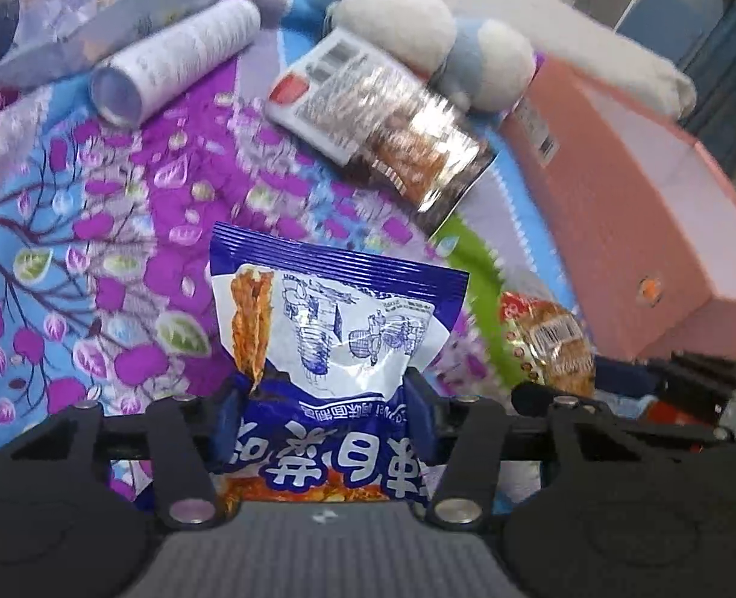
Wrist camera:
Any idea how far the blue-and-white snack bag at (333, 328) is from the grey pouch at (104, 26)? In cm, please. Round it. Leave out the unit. 29
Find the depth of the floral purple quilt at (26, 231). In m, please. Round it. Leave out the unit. 0.19
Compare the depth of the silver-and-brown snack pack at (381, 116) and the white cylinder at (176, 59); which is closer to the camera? white cylinder
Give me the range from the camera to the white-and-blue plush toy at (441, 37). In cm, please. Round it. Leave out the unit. 41
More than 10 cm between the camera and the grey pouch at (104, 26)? yes
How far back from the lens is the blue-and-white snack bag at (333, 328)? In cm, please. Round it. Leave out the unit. 16
